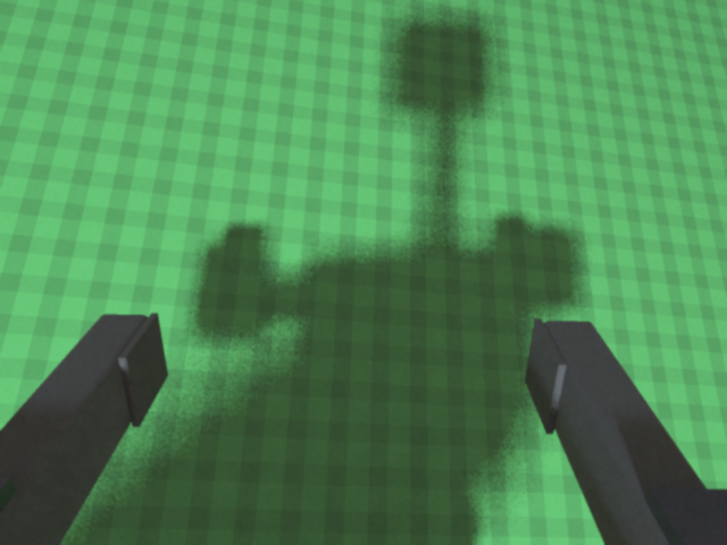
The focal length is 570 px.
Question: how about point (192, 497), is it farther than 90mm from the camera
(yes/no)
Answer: Yes.

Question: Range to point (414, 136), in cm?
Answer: 29.9cm.

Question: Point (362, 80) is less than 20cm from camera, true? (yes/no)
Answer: No.

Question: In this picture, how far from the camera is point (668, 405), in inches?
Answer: 10.7in.

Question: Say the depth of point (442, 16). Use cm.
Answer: 33.3cm.

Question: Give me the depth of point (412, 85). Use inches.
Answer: 12.2in.

